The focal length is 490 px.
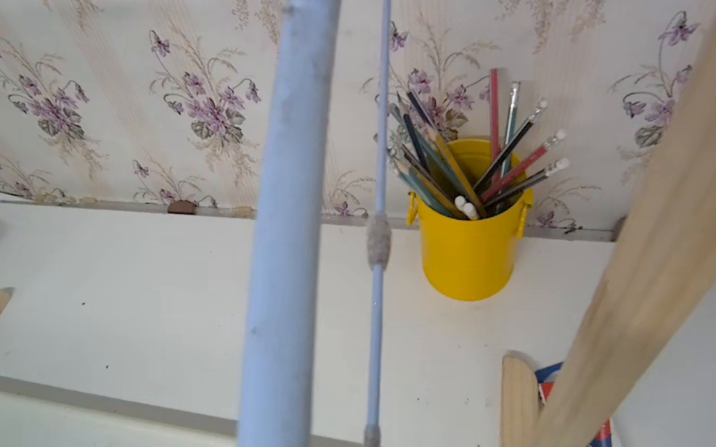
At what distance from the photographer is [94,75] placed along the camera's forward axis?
52.9cm

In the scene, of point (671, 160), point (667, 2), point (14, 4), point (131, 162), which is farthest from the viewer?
point (131, 162)

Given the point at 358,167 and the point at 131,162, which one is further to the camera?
the point at 131,162

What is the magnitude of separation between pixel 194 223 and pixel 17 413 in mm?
256

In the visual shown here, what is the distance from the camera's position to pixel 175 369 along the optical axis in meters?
0.476

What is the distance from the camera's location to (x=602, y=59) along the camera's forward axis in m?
0.412

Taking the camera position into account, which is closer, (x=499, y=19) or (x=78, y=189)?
(x=499, y=19)

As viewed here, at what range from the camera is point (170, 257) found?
0.566 m

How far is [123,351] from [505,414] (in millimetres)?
380

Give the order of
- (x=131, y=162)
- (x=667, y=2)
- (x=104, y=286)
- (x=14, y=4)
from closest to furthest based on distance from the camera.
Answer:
(x=667, y=2) < (x=14, y=4) < (x=104, y=286) < (x=131, y=162)

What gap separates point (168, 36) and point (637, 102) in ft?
1.412

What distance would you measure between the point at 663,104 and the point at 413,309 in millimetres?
274

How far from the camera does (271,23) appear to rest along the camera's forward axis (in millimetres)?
448

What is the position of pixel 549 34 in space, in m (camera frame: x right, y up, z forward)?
(0.154, 0.140, 0.406)

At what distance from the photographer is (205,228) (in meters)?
0.588

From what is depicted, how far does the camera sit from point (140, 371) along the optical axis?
48.0 centimetres

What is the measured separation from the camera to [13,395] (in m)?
0.469

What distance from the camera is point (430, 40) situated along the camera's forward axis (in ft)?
1.412

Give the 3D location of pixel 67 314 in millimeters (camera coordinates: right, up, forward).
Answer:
(-326, -96, 537)

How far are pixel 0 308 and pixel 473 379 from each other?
1.740 feet

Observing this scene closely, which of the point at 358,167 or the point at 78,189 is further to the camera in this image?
the point at 78,189

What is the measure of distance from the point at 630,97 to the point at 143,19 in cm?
44.4

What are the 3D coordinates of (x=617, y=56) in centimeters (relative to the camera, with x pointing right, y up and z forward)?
(20.9, 12.4, 40.8)
